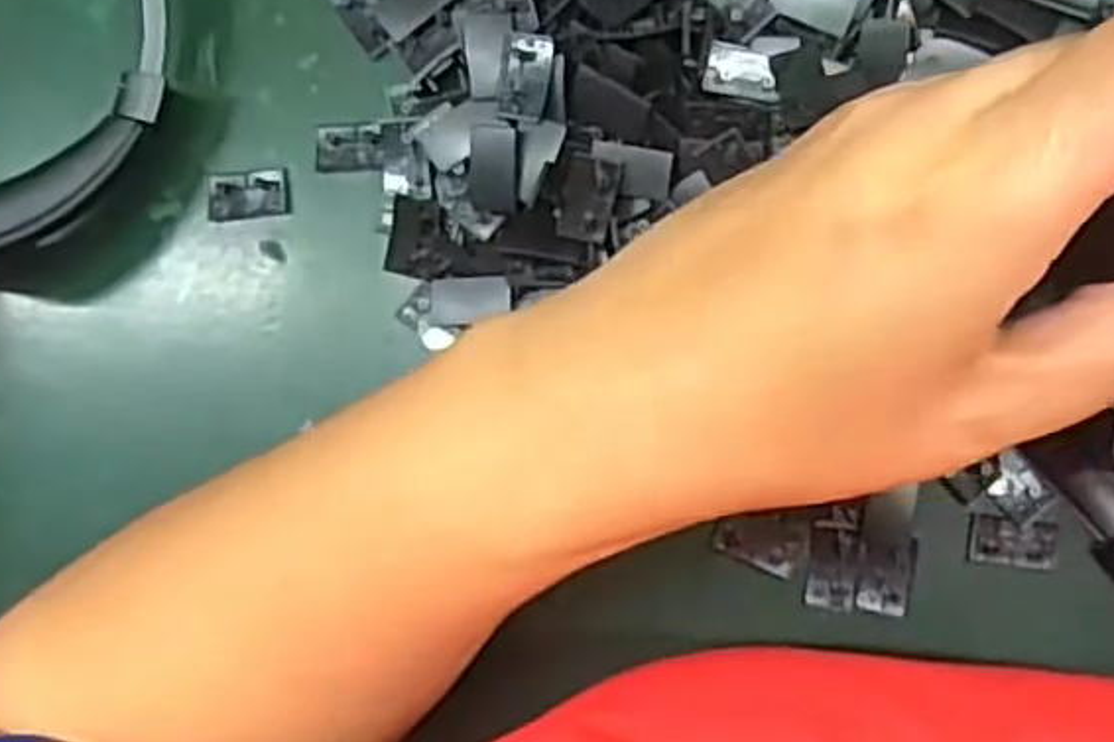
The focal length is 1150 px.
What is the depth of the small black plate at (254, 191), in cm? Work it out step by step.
Endpoints: (207, 199), (290, 190)
Physical size ≈ 2.7 cm
Apparent size = √((290 − 207)² + (199 − 190)²) = 83 px
Distance = focal length × physical size / apparent size = 1150 × 2.7 / 83 = 37.4 cm
